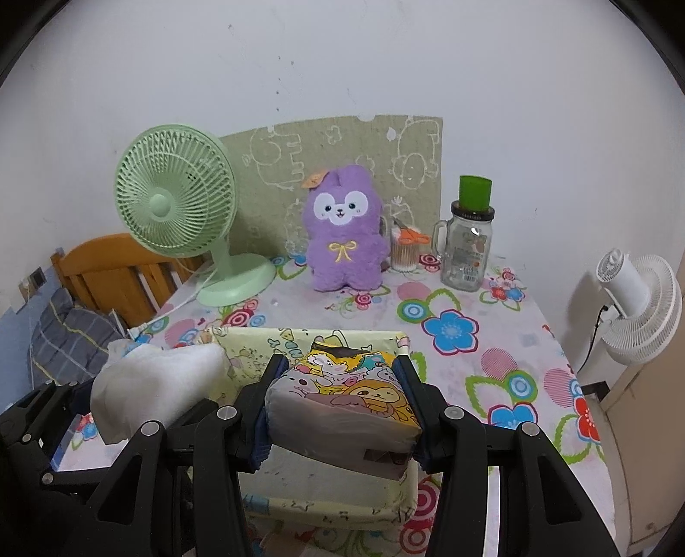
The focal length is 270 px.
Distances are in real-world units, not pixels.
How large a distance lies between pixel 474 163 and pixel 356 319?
372mm

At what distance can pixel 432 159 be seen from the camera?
17.67 inches

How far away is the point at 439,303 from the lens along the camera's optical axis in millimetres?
405

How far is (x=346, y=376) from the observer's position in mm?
93

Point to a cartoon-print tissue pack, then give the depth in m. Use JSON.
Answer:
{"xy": [342, 400], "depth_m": 0.075}

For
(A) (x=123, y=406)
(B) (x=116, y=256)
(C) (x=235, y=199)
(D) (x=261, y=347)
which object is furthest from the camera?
(B) (x=116, y=256)

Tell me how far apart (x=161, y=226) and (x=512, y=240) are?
2.192ft

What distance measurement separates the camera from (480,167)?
1.441 feet

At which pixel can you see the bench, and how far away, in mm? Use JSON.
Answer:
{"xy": [471, 309], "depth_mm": 383}

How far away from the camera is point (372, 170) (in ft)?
1.561

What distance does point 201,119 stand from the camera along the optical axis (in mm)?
435

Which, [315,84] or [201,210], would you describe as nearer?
[201,210]

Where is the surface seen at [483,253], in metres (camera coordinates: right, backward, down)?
(0.223, -0.379, -0.043)

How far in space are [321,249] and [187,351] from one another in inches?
12.85

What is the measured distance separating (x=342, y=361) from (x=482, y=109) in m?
0.520

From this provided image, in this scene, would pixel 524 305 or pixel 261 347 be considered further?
pixel 524 305

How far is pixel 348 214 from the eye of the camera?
0.426 metres

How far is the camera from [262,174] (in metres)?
0.501

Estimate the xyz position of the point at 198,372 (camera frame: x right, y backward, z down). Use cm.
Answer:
(-7.3, -11.4, 4.6)
